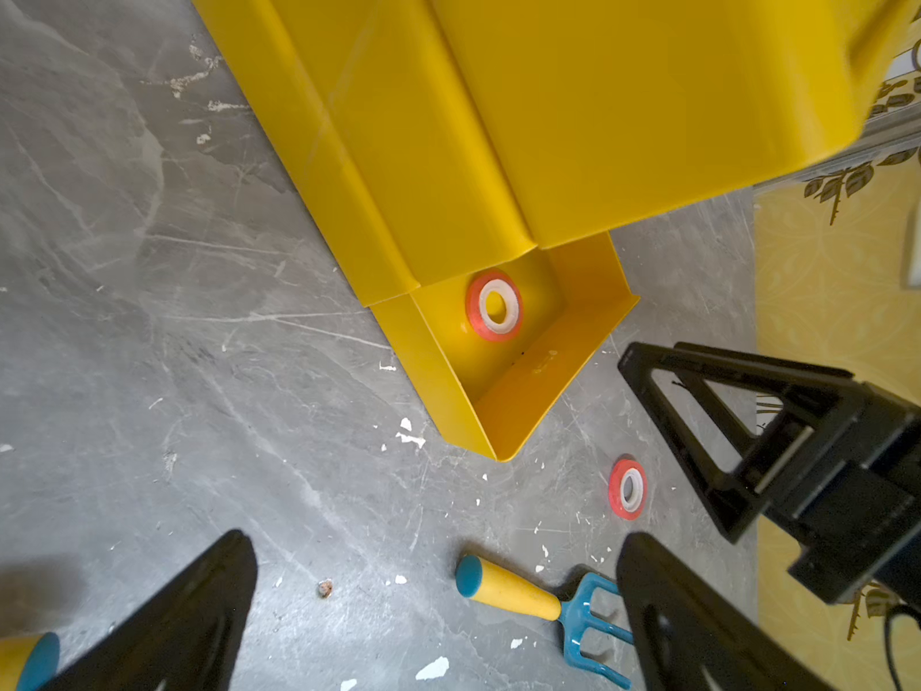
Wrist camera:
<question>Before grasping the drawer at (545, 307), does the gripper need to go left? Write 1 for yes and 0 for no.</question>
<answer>0</answer>
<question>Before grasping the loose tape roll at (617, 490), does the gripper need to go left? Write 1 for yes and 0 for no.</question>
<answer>0</answer>
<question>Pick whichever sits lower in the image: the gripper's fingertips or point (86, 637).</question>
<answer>point (86, 637)</answer>
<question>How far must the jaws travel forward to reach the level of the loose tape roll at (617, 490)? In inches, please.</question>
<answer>8.5 inches</answer>
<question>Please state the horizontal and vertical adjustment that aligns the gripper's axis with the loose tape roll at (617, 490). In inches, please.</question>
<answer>right 7.3 inches and down 8.5 inches</answer>
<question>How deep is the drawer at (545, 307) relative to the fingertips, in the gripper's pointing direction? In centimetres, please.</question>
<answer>26.2 centimetres</answer>
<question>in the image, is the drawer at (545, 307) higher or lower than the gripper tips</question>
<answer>higher</answer>
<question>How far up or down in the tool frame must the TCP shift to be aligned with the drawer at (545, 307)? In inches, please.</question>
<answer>down 1.9 inches</answer>
